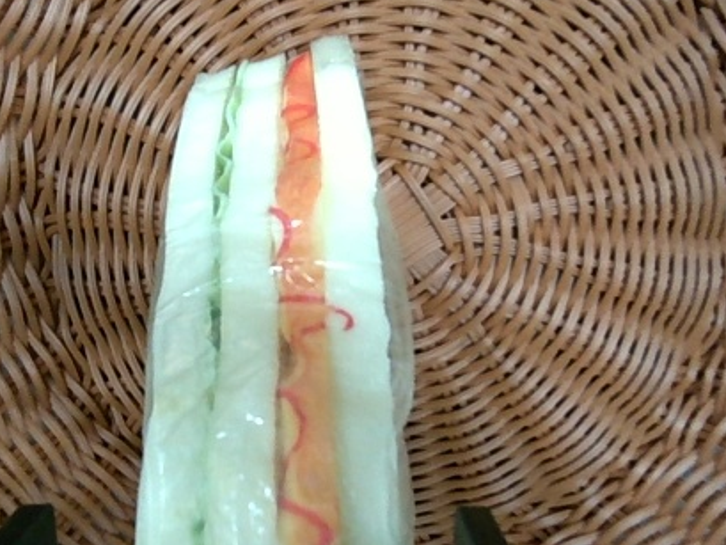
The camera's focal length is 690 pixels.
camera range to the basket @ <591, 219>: 8.5in
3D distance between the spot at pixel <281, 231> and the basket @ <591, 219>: 4.4in
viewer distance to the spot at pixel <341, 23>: 8.1in
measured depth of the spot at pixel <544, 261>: 8.5in
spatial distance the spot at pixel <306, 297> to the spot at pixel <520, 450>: 4.7in
